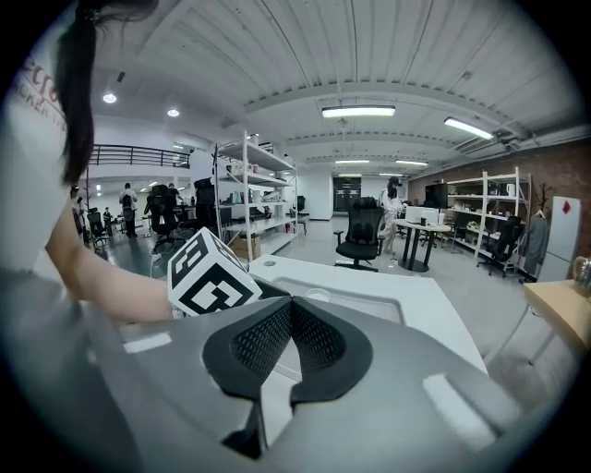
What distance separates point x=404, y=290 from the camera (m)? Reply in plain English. Looks like 0.34 m.
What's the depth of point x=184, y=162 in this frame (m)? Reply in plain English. Somewhere near 5.09 m.
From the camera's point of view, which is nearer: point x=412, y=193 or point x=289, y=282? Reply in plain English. Point x=289, y=282.
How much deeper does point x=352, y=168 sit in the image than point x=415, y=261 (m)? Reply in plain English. Roughly 2.58 m farther from the camera.
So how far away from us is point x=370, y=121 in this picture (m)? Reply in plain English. Somewhere near 2.10 m.
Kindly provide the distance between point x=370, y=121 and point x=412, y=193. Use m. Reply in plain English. Somewhere around 3.80 m.
